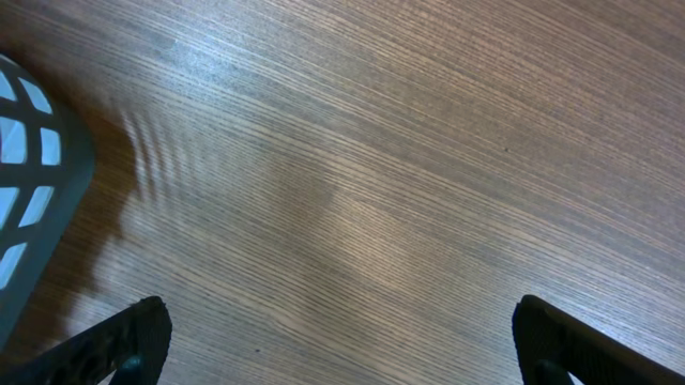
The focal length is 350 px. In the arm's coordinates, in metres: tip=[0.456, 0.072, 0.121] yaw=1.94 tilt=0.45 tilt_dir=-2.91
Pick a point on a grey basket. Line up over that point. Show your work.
Grey basket: at (46, 143)
Where the gripper would land: (329, 243)
Error right in the picture ≈ -0.136 m
Error up in the picture ≈ 0.056 m
Picture right, in the arm's axes = (cos(yaw), sin(yaw)) = (cos(1.94), sin(1.94)) = (-0.361, 0.933)
Picture up, in the arm's axes = (-sin(yaw), cos(yaw)) = (-0.933, -0.361)
Move = error right × picture right + error up × picture up = -0.136 × (-0.361, 0.933) + 0.056 × (-0.933, -0.361) = (-0.003, -0.147) m
New position = tip + move = (0.456, 0.072) + (-0.003, -0.147) = (0.453, -0.075) m
Length of the move = √((-0.003)² + (-0.147)²) = 0.147 m
Lined up to begin with (within 0.02 m)? 0.147 ≥ 0.02, so no
